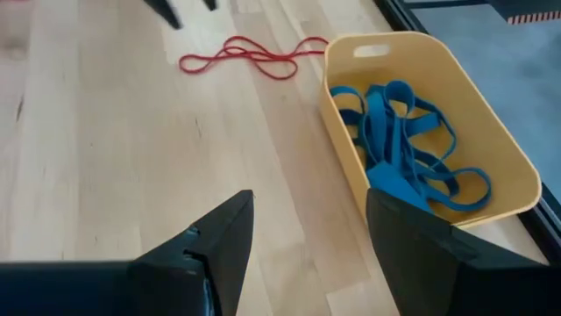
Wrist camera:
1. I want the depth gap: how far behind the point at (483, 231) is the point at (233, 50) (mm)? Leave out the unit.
67
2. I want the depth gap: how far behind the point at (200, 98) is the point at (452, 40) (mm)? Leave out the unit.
1587
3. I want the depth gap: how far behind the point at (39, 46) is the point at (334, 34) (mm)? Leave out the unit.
91
